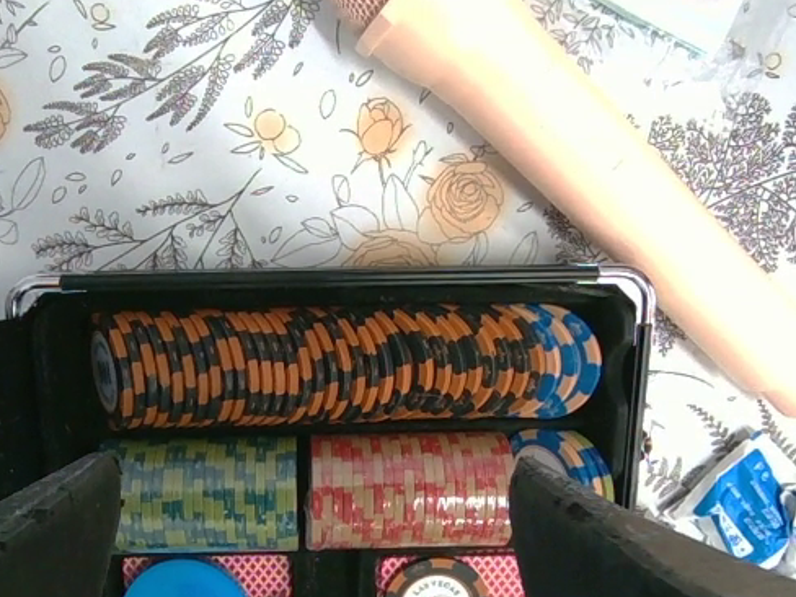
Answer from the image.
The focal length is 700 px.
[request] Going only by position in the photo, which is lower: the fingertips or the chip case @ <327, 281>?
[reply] the fingertips
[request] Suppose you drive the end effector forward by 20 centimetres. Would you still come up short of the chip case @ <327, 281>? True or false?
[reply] false
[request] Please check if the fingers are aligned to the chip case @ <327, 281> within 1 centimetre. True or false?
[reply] false
